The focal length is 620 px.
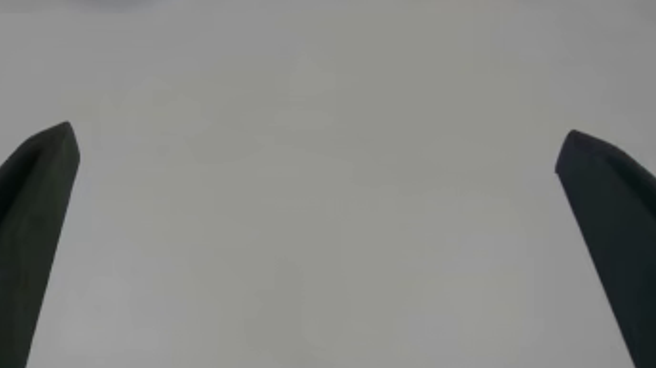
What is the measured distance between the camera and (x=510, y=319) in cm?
27.4

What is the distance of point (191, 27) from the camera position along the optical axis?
42.8 cm

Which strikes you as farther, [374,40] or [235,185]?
[374,40]

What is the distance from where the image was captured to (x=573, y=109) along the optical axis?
15.12 inches

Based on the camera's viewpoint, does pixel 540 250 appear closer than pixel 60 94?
Yes

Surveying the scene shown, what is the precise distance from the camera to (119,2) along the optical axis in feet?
1.47

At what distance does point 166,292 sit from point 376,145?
14.5 centimetres

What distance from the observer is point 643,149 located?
362 mm

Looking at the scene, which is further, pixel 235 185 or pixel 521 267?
pixel 235 185

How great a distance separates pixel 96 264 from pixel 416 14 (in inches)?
11.72

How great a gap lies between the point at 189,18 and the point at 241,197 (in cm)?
18.5

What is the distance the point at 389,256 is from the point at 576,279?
0.08m

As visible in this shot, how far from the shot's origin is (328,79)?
1.289ft

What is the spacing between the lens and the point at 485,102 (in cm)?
38.6

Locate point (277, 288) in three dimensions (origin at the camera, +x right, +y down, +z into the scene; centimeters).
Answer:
(-2.3, 4.7, 27.5)

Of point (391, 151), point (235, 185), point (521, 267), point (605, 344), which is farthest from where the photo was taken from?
point (391, 151)

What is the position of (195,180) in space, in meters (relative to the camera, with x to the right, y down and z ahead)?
(-0.070, -0.002, 0.320)

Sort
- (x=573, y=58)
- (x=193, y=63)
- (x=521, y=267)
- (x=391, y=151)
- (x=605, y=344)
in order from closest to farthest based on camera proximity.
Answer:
(x=605, y=344), (x=521, y=267), (x=391, y=151), (x=193, y=63), (x=573, y=58)

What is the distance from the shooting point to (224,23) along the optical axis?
0.43 m

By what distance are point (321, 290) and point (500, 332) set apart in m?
0.08

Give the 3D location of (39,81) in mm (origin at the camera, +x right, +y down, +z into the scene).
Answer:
(-183, -65, 372)

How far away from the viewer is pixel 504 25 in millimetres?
453

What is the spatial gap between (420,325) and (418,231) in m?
0.05
